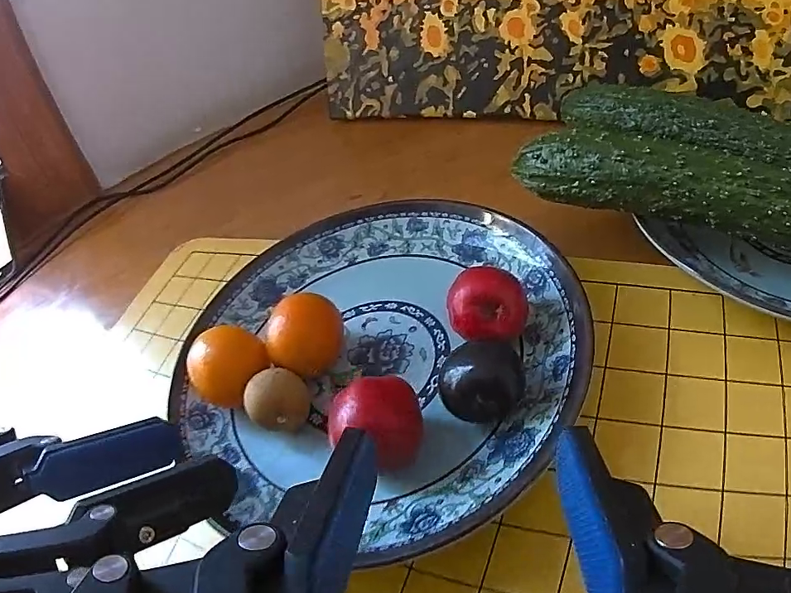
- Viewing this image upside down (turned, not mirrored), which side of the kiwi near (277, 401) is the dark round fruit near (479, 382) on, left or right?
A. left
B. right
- A.
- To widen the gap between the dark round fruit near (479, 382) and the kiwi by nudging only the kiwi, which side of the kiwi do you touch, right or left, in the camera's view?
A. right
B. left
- A.
